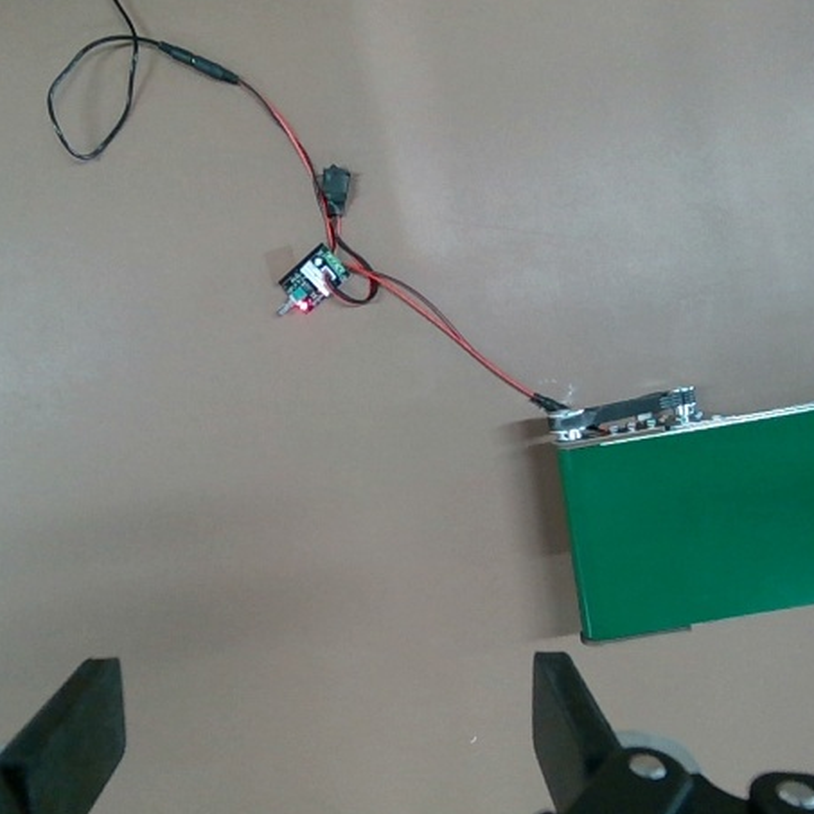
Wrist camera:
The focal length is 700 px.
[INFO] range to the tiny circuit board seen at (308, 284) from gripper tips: 43cm
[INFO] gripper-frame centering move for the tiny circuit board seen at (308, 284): 5cm to the left, then 13cm up
